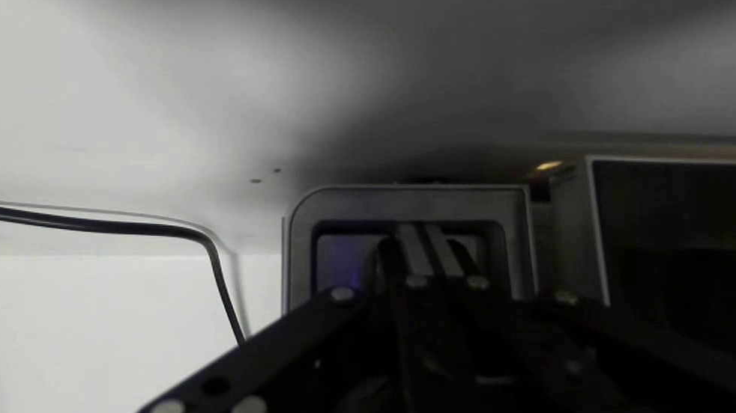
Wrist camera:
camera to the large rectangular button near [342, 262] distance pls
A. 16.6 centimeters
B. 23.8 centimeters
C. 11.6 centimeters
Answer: A
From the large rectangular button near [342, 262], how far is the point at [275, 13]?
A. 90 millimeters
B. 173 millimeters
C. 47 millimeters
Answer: A
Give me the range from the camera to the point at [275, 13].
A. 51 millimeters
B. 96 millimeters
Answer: B
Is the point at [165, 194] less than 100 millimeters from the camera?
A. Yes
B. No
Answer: B
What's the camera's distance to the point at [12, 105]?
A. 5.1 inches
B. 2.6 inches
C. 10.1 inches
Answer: A
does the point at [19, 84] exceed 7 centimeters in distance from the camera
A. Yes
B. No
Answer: A
